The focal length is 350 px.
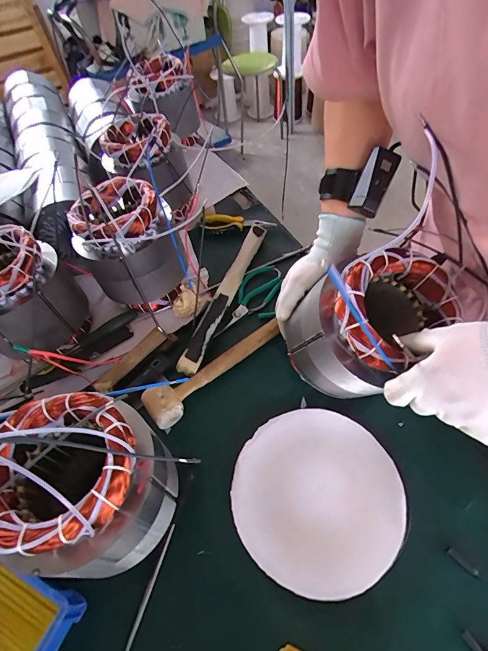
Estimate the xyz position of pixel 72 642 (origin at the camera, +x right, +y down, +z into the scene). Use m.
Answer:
(-0.178, 0.329, 0.364)

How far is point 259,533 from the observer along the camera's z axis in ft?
1.292

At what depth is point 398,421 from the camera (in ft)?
1.548

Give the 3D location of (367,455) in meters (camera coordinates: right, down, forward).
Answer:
(0.151, 0.159, 0.430)

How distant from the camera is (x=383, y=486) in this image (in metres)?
0.408

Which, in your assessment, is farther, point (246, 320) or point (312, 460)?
point (246, 320)

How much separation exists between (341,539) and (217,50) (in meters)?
2.265

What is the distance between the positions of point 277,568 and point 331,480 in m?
0.111

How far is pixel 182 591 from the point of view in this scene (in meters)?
0.382

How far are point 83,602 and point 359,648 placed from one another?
29.1cm

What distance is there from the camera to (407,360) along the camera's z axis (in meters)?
0.335

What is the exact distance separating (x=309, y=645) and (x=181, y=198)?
725mm

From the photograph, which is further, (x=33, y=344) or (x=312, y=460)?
(x=33, y=344)

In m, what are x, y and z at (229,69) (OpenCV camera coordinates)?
(-0.098, -1.719, 2.359)

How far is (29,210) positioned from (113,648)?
29.48 inches

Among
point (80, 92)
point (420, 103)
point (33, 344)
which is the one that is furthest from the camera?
point (80, 92)

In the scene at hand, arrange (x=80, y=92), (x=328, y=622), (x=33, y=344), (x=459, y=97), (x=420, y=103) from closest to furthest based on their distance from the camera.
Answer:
(x=459, y=97) < (x=420, y=103) < (x=328, y=622) < (x=33, y=344) < (x=80, y=92)

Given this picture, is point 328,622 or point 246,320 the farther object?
point 246,320

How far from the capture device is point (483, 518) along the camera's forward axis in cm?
40.0

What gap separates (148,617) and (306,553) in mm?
180

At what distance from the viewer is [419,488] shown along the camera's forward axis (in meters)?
0.421

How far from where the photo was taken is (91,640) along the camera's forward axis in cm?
36.4

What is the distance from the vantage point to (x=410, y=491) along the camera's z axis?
0.421m
